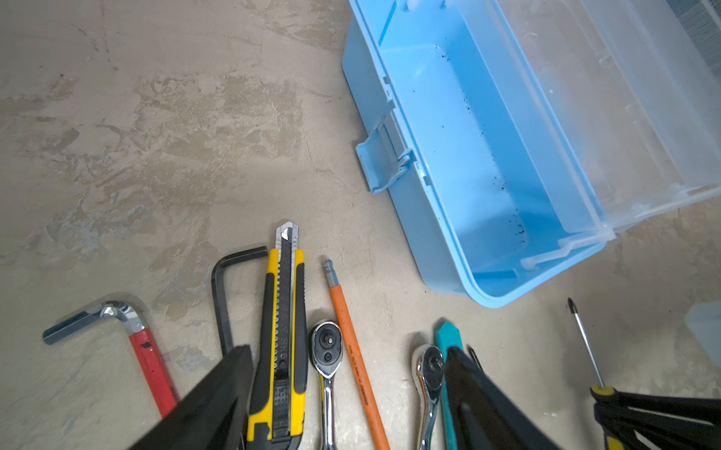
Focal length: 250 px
Query: Determine the axial distance between the fingertips and the yellow utility knife at (282, 331).
A: 7.4 cm
B: 4.1 cm
Result: A: 7.4 cm
Query: Camera view: the yellow utility knife at (282, 331) left or right of the gripper?
A: right
B: left
Result: B: left
